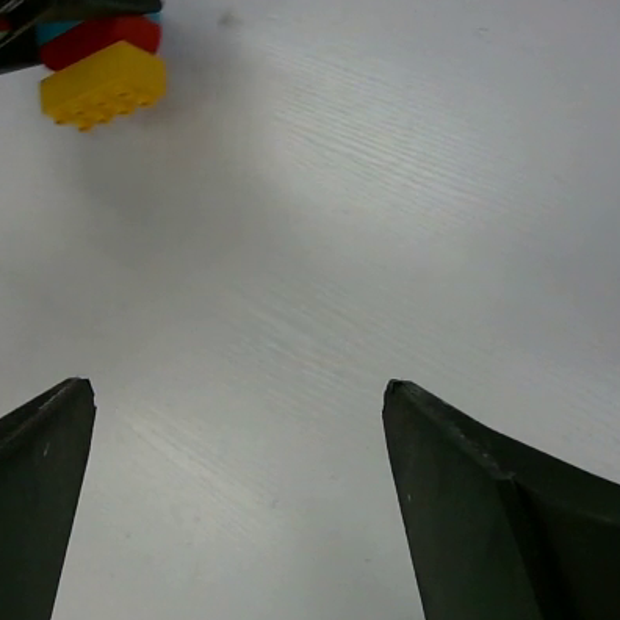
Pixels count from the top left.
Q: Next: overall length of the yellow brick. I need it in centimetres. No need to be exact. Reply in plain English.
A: The overall length of the yellow brick works out to 7 centimetres.
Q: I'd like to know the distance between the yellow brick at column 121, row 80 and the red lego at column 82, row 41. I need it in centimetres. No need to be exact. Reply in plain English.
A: The vector from the yellow brick at column 121, row 80 to the red lego at column 82, row 41 has a length of 4 centimetres.
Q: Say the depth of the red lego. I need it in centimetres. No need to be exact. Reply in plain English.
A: In this image, the depth of the red lego is roughly 31 centimetres.
